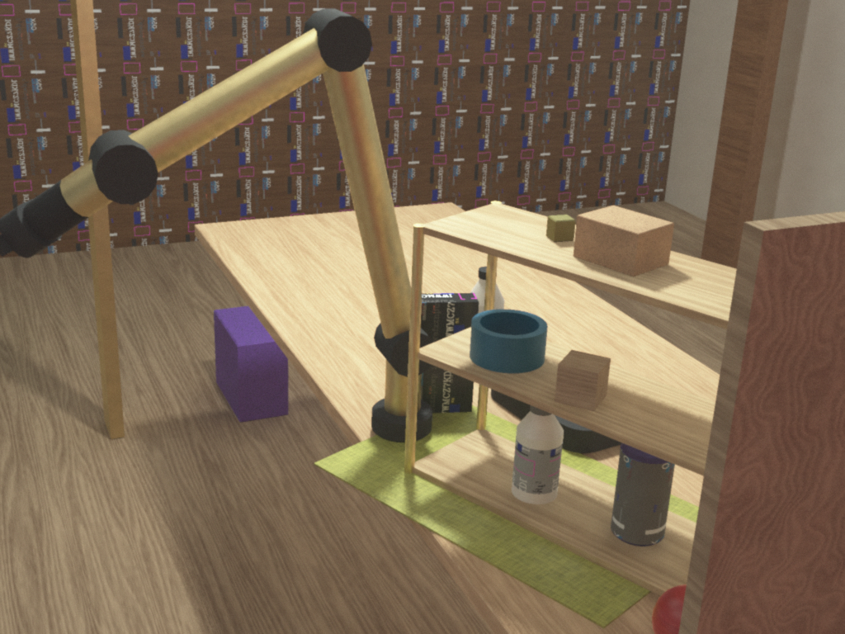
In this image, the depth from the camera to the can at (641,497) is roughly 1.29 metres.
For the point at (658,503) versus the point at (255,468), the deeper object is the point at (255,468).
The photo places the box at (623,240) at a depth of 1.20 metres.
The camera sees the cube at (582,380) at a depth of 1.26 metres.
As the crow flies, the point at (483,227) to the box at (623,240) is 0.21 metres.
